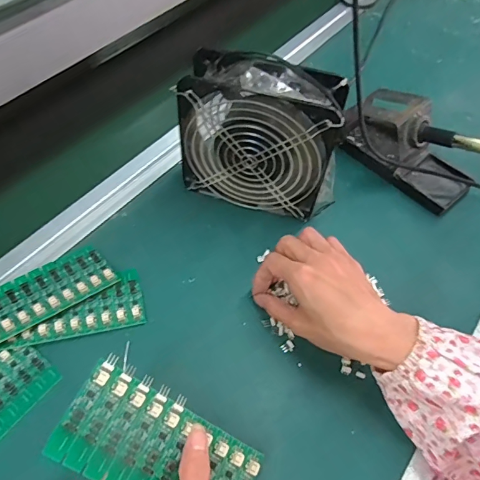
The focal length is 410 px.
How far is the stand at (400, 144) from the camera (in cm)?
48.3
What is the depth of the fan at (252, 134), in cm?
41.8
